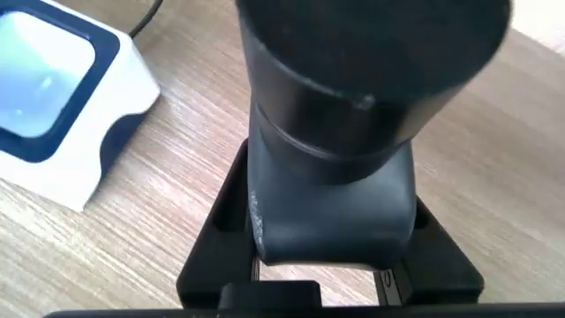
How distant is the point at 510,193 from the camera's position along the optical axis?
258 mm

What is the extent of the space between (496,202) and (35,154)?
1.148 feet

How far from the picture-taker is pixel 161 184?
21.3 cm

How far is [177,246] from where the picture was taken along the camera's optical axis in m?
0.20

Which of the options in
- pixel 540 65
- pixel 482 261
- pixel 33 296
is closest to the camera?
pixel 33 296

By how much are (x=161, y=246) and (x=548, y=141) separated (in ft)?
1.22

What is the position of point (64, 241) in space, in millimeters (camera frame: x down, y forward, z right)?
(57, 191, -145)

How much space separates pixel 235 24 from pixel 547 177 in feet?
1.09

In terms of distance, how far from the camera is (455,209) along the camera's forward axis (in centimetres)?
24.4

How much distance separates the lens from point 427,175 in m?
0.25

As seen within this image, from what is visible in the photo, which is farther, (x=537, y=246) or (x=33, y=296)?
(x=537, y=246)

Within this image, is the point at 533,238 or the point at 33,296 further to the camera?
the point at 533,238

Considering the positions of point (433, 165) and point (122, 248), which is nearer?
point (122, 248)

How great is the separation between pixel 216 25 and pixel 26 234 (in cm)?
22.3

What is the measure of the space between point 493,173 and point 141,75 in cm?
31.3

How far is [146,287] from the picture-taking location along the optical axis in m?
0.19

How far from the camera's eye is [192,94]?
243mm

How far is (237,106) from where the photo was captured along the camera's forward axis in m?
0.24

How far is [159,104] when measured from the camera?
0.23 metres

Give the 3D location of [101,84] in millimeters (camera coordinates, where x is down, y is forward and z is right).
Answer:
(-47, 186, -116)

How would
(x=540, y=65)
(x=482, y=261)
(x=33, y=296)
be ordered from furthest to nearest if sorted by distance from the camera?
(x=540, y=65), (x=482, y=261), (x=33, y=296)

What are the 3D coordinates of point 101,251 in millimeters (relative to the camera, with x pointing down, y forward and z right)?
(64, 192, -121)

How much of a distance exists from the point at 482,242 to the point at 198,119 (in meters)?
0.26
